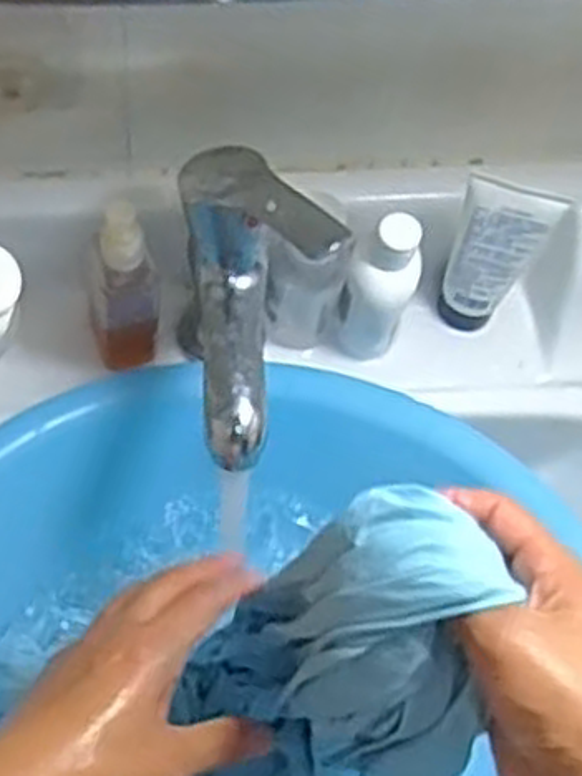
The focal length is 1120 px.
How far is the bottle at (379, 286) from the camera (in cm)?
62.4
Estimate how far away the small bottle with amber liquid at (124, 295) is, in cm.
59.6
